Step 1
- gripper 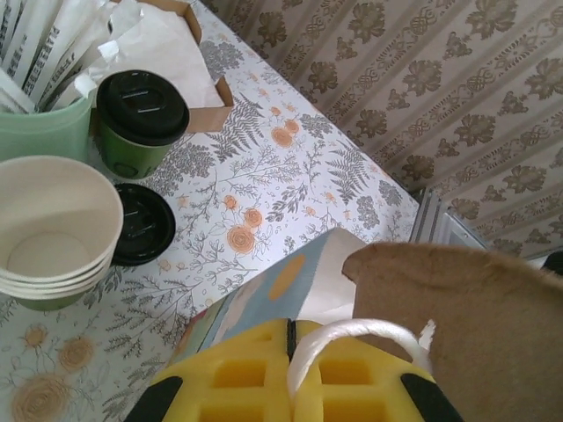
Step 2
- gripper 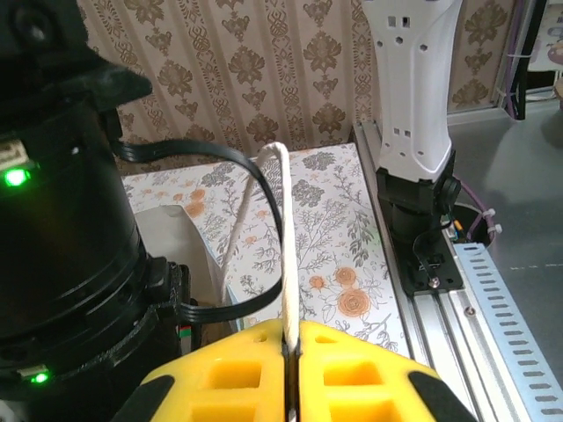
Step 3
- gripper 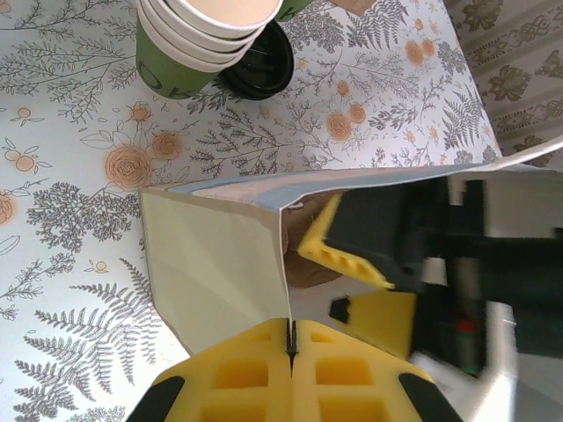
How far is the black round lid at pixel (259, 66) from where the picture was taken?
around 14.7 in
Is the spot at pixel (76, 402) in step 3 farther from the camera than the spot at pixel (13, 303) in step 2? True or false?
true
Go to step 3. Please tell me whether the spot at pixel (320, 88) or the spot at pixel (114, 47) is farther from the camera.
the spot at pixel (320, 88)
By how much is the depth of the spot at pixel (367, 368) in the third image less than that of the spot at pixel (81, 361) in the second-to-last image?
1.2 in
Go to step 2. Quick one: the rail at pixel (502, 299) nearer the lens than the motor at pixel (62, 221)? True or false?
false
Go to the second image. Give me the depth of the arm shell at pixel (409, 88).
around 11.2 in
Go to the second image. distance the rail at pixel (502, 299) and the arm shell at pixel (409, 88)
around 11.1 in
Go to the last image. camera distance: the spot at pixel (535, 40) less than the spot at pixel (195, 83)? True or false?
false
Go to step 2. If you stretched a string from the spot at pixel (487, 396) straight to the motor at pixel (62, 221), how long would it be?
around 15.9 in
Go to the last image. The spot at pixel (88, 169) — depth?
around 11.8 in
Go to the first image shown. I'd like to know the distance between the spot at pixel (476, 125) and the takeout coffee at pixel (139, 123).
around 23.2 in
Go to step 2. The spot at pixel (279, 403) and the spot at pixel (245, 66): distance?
around 25.9 in
